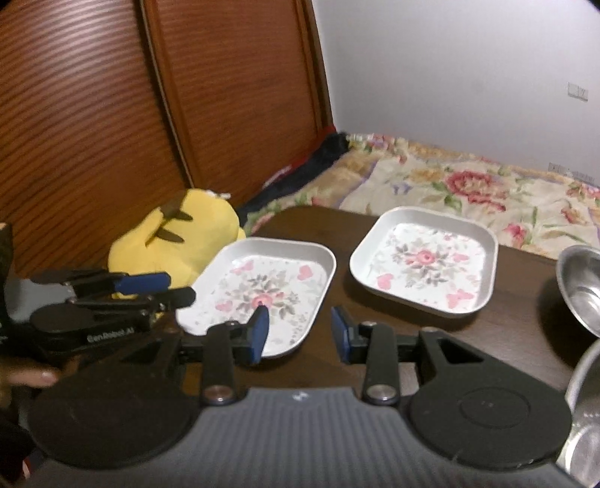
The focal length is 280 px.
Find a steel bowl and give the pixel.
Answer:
(581,289)

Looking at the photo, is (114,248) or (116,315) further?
(114,248)

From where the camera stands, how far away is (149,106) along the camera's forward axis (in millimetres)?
591

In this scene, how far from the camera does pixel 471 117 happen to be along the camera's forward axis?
134.5 cm

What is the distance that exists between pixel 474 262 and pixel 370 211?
1.956ft

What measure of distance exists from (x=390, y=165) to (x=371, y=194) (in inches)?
9.93

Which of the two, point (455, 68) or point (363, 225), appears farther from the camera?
point (455, 68)

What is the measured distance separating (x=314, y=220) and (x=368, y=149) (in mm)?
920

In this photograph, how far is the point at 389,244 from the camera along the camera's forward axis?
30.9 centimetres

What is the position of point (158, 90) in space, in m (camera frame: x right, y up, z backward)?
(-0.392, 0.423, -0.593)

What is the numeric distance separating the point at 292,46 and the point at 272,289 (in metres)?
1.068

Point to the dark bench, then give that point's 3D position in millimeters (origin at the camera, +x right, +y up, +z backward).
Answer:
[506,330], at (186, -77, -193)

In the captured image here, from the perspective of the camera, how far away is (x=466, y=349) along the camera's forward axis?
7.0 cm

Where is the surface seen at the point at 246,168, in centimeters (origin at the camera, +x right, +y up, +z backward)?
(-19.3, 27.0, -92.5)

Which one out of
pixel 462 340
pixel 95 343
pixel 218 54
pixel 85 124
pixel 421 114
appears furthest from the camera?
pixel 421 114

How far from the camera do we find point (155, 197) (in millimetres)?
691

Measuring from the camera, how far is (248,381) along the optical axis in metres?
0.210

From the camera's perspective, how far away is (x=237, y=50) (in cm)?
72.6

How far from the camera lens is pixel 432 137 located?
5.167 feet
